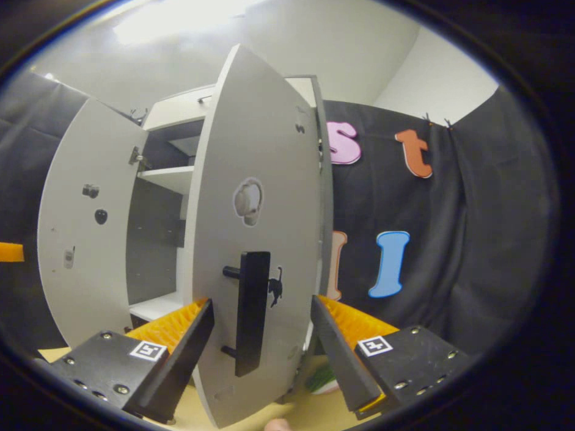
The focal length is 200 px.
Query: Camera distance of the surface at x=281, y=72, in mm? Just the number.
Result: 1381
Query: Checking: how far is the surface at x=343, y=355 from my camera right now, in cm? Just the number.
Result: 7.2
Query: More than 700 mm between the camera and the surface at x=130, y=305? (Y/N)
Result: N
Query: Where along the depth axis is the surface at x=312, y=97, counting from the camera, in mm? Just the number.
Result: 403
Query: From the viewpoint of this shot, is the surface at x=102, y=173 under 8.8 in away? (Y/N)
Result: N
